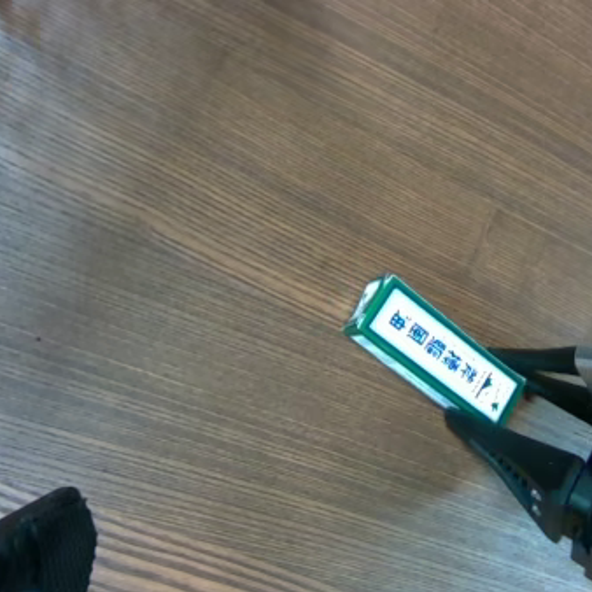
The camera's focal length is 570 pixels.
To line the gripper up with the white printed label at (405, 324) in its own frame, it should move 1.3 cm to the right and 5.1 cm down.
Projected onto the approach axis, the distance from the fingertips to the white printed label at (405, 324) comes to 17.3 cm.
